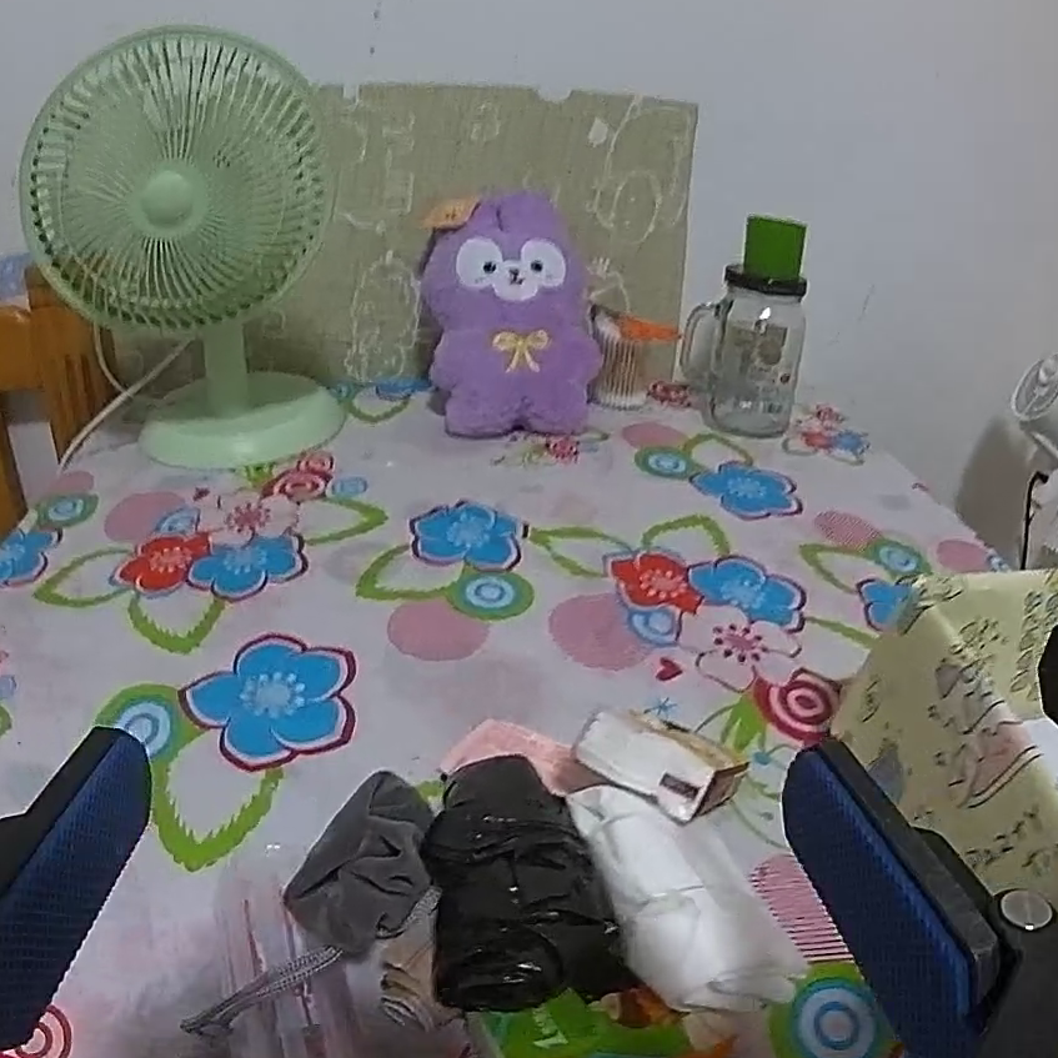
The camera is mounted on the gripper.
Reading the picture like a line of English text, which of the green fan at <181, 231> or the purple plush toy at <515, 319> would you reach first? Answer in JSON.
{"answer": "the green fan"}
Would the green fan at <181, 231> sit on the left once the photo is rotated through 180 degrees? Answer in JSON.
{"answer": "no"}
